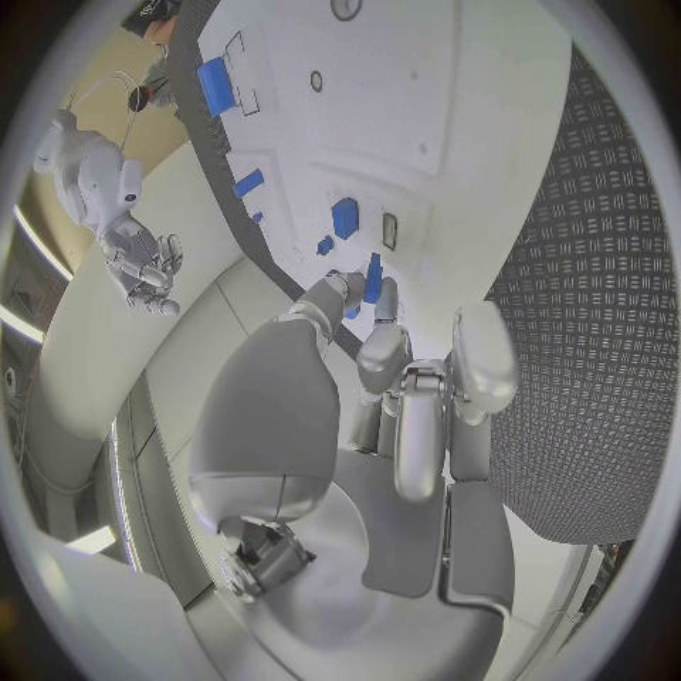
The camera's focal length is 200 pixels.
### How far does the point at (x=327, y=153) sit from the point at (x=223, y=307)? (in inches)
~56.5 inches

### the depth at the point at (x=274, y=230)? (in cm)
~27.0 centimeters

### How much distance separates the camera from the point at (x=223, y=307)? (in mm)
~1258 millimeters

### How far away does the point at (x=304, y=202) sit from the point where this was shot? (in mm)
~188 millimeters

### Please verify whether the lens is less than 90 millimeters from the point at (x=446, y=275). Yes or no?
no

